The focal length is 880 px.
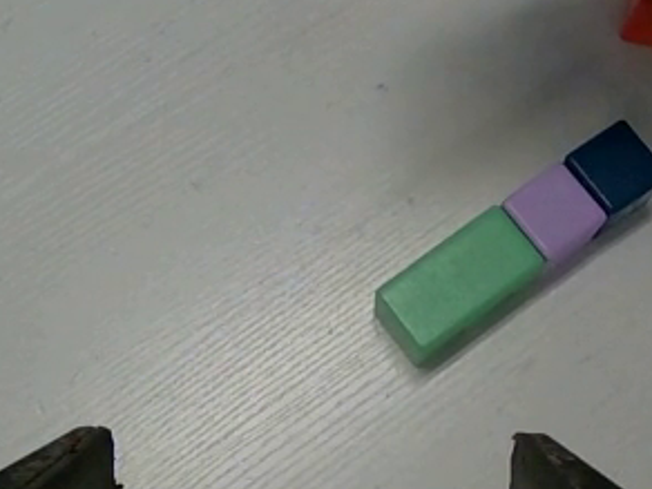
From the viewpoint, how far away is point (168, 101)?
1.284 feet

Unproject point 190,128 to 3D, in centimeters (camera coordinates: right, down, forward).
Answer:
(-5.8, -4.9, 38.7)

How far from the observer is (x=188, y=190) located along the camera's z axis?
1.238 feet

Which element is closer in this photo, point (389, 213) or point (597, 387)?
point (597, 387)

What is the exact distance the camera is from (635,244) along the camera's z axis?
36.2 centimetres

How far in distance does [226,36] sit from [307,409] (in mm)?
170

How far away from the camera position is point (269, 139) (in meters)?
0.384

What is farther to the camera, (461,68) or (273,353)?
(461,68)

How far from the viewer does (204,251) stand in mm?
368

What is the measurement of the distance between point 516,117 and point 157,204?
157 millimetres

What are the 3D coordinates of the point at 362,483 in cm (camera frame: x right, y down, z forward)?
(1.4, 9.3, 33.5)

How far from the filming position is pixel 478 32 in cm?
39.7

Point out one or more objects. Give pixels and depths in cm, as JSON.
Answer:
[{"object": "green block", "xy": [463, 284], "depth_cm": 32.8}]

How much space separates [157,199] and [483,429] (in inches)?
6.52

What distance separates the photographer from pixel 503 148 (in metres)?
0.379

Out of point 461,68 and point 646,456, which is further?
point 461,68

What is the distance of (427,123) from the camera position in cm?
38.3

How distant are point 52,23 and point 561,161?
0.762 feet
